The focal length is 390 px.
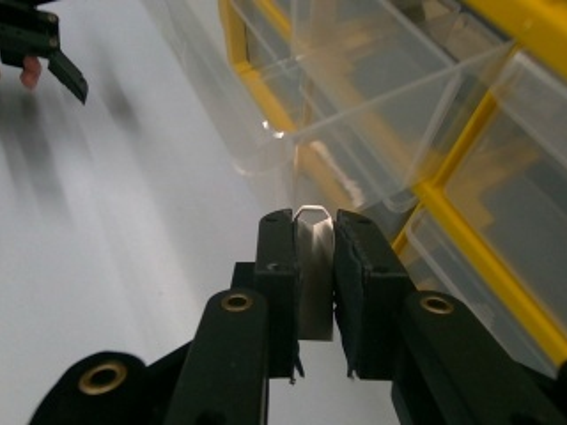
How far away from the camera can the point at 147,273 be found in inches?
11.66

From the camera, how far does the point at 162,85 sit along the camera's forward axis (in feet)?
1.315

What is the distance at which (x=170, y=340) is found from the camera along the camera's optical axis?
0.890ft

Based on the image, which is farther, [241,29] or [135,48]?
[135,48]

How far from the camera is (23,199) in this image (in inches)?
12.93

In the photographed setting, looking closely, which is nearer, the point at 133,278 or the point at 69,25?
the point at 133,278

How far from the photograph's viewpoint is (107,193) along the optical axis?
1.090 feet

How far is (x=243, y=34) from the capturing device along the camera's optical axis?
348 mm

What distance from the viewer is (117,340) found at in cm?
27.1

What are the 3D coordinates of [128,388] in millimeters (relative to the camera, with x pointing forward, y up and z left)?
(54, -25, 22)

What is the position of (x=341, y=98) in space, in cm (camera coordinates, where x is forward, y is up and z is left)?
(22.0, 6.5, -3.3)

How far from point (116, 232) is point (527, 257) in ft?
0.929

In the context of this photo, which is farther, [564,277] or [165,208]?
[165,208]

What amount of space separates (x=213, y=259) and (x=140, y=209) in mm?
80

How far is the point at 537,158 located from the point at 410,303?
0.337 ft

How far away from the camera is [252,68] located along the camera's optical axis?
14.71 inches

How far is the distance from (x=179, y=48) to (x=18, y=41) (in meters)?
0.249
